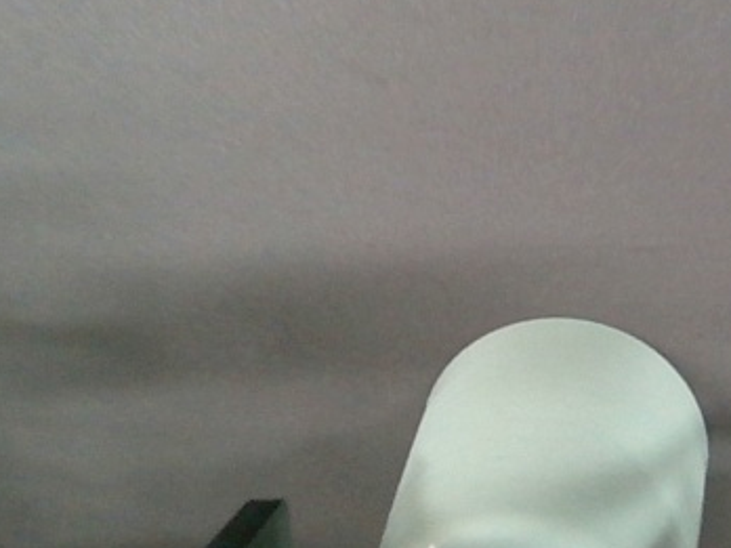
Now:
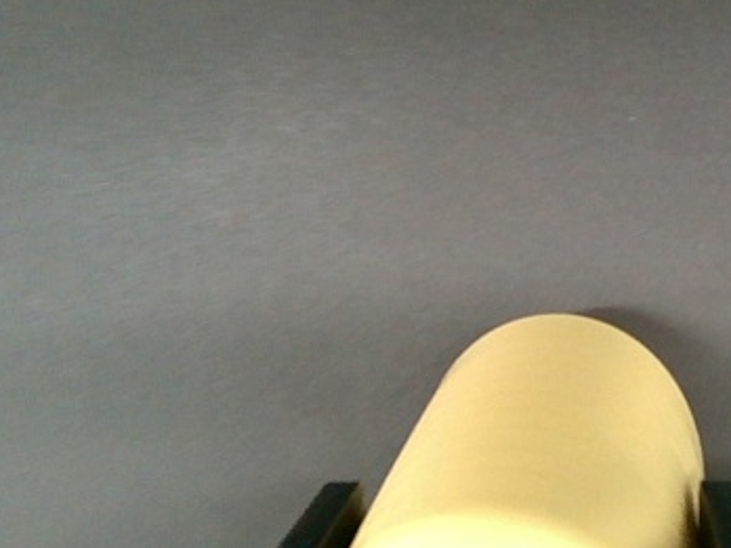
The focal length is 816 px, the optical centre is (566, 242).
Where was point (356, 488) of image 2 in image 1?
on the gripper
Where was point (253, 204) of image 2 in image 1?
out of view
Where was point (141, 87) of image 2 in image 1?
out of view
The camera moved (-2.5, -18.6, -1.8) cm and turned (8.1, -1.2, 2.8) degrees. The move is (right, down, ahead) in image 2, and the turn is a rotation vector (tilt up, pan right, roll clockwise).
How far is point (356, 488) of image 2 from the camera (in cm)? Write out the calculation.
Same point in image 1: it moves with the camera, so can't triangulate
Depth by eye ≈ 15.8 cm
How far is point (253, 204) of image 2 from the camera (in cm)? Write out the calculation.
Same point in image 1: out of view, so can't triangulate
Depth by eye ≈ 21.1 cm
